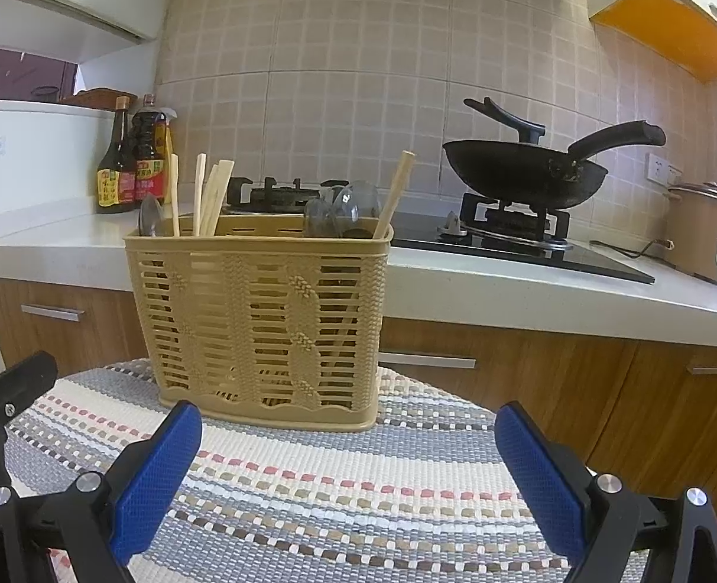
1. Give the depth of the striped mat at (x=352, y=543) relative to the camera. (Unit: cm) Leave out the unit.
16.5
2. What's the camera's distance to pixel (x=651, y=208)? (Unit: cm) Leave out the unit.
82.7
3. How far from the camera would you say the beige utensil basket at (x=264, y=319) is? (Unit: cm) Leave out the unit.
22.6
4. depth from camera for pixel (x=508, y=92)
(Unit: cm) Leave out the unit.
78.3
5. What's the distance from my viewpoint to pixel (x=334, y=491)? (Unit: cm) Leave out the unit.
20.2
6. Which one is less deep in the scene, pixel (x=488, y=107) or pixel (x=58, y=305)?
pixel (x=58, y=305)
7. Depth estimate for pixel (x=399, y=45), please. (Unit: cm) Leave out the unit.
76.7
8. Roughly how far is the striped mat at (x=352, y=543) from the beige utensil basket at (x=264, y=319) in the actual scene? (Unit: cm) Leave out the unit.
14.7
